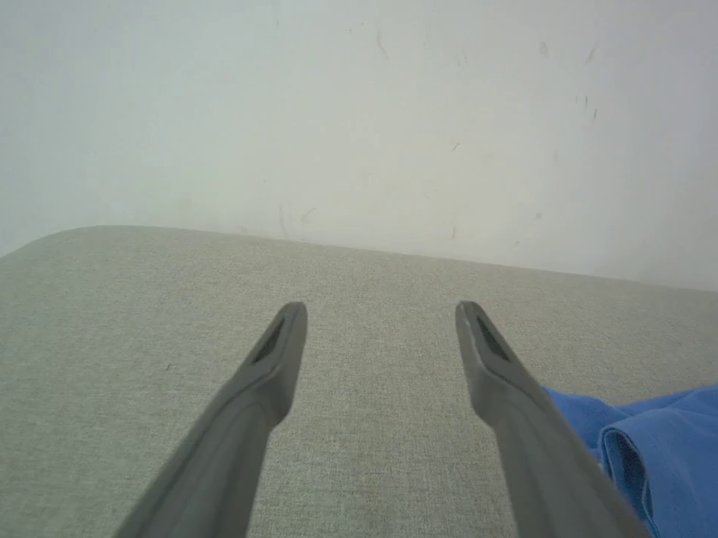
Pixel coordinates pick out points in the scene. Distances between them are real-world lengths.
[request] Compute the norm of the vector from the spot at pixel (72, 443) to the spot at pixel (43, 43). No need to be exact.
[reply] 20 inches
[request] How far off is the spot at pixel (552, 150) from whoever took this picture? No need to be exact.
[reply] 19 inches
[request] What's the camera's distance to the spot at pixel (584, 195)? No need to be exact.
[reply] 21 inches
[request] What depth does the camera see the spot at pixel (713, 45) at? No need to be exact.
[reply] 16 inches
